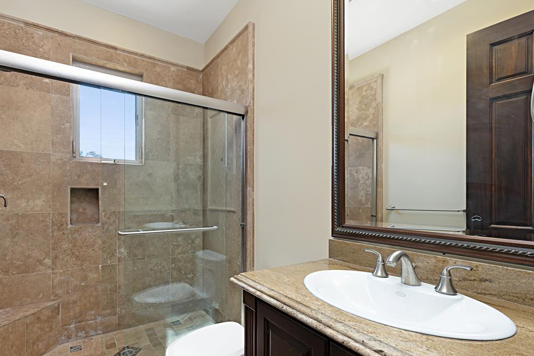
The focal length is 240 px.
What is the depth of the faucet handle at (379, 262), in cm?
93.3
